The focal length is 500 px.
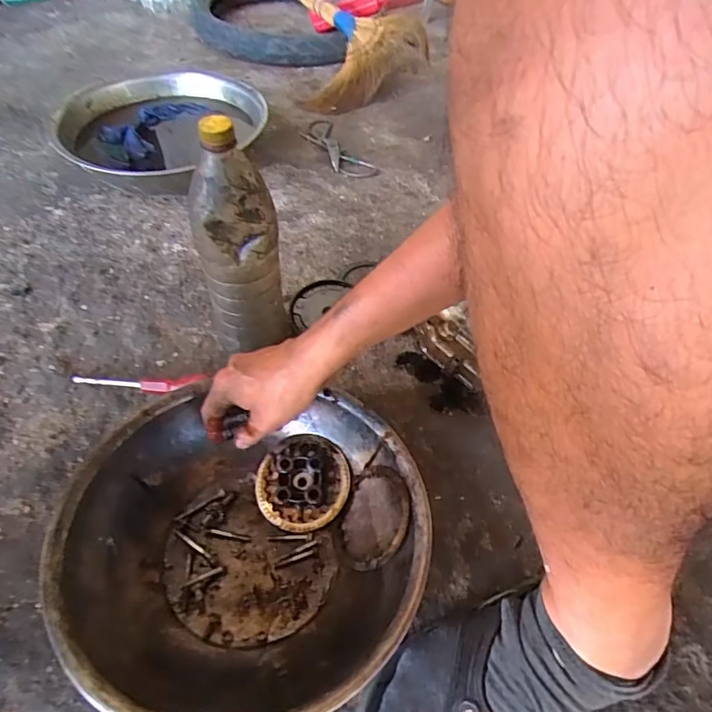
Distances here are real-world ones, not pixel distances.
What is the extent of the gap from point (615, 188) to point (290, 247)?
731mm

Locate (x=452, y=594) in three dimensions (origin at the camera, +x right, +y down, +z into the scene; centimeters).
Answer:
(9.4, 23.2, 49.1)

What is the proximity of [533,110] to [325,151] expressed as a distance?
37.88 inches

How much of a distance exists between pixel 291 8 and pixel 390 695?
5.330 ft

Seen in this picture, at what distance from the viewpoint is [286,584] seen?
49.2cm

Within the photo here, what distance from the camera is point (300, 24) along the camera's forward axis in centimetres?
142.0

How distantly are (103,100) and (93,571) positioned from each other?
834mm

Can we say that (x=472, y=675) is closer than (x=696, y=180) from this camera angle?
No

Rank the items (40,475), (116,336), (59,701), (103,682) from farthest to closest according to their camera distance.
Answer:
(116,336)
(40,475)
(59,701)
(103,682)

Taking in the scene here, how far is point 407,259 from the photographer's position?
40.5 cm

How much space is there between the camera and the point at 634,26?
102 mm

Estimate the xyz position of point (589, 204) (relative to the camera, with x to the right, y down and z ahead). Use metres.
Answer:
(0.058, -0.037, 0.124)

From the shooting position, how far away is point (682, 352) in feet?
0.464

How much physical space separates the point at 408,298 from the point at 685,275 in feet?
0.942

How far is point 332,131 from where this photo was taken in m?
1.055

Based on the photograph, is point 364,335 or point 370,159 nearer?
point 364,335

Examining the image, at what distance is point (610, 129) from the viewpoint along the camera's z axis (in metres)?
0.112

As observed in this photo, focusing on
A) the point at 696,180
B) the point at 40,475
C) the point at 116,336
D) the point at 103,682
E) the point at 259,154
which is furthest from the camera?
the point at 259,154

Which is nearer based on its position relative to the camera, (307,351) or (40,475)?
(307,351)

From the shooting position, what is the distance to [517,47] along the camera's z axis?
117mm

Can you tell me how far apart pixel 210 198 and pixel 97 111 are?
0.643 metres

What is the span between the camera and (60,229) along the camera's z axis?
822 mm

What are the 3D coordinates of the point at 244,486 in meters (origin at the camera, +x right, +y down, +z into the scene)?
(-0.121, 0.143, 0.550)
